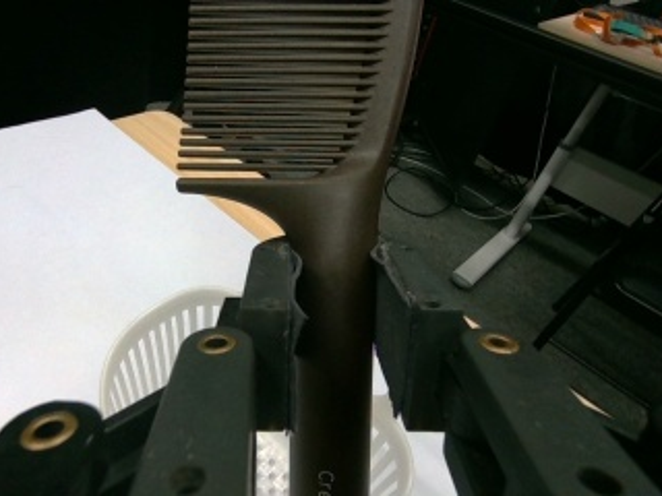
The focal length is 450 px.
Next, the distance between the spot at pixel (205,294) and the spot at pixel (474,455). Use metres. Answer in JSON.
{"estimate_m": 0.18}

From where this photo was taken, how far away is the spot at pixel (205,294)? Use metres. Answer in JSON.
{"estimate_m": 0.23}

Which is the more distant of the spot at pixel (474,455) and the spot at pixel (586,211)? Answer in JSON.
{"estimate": "spot at pixel (586,211)"}

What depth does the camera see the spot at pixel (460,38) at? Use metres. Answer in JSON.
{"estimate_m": 1.63}

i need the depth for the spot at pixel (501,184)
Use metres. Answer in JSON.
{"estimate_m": 1.91}

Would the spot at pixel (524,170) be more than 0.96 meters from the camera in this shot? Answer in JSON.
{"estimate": true}

